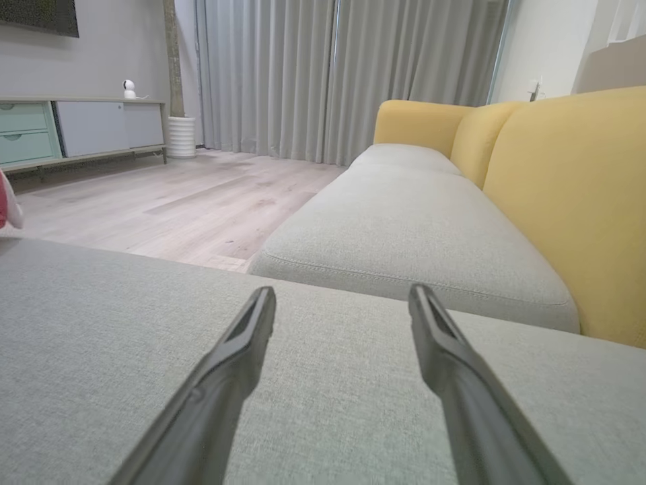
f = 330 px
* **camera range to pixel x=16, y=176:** 215.2 centimetres.
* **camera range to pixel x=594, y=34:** 130.6 centimetres.
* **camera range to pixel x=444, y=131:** 249.9 centimetres.
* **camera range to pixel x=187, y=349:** 25.0 centimetres.
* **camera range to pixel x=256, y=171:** 297.4 centimetres.
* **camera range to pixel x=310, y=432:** 18.9 centimetres.
